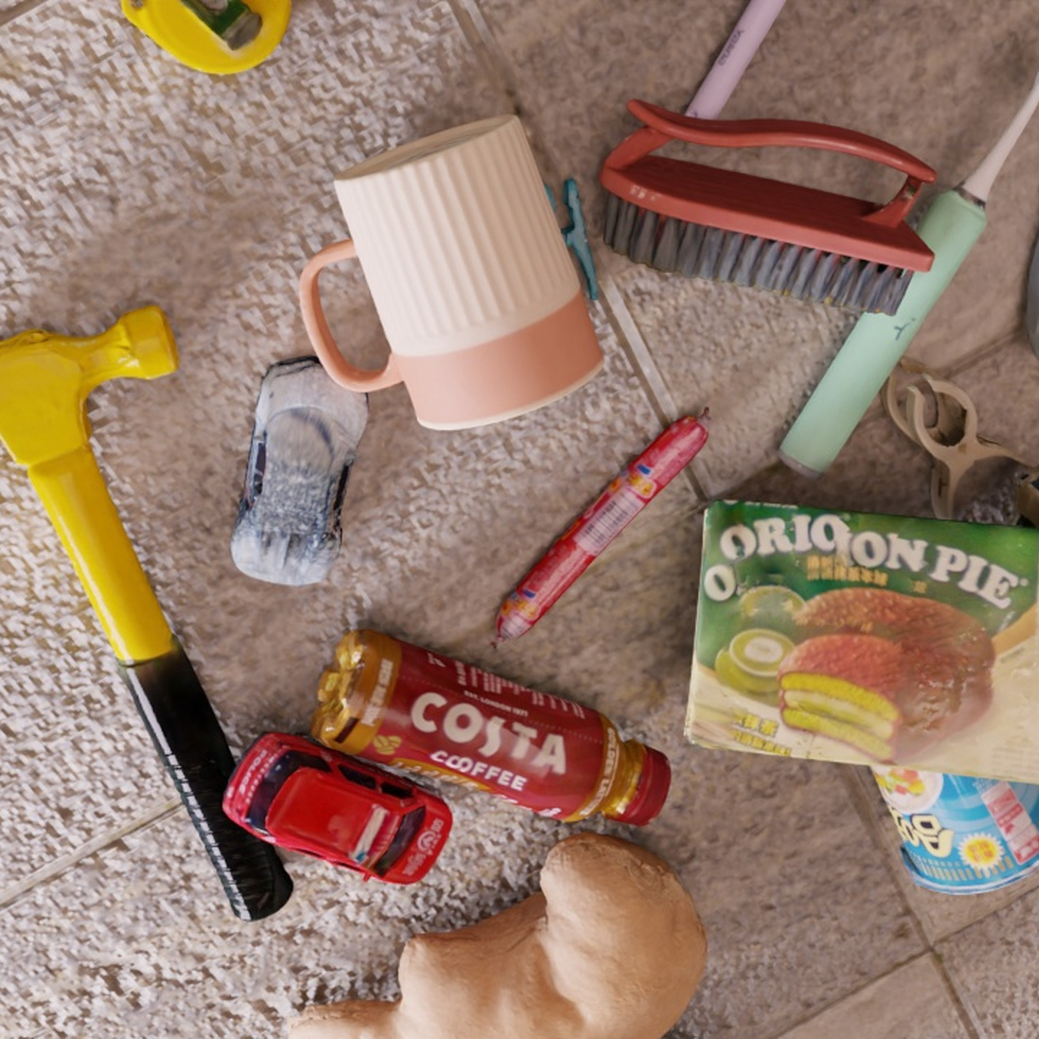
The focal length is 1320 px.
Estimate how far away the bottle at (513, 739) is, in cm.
64.2
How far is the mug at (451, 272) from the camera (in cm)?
54.6
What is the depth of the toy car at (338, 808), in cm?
62.9
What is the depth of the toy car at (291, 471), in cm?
58.5
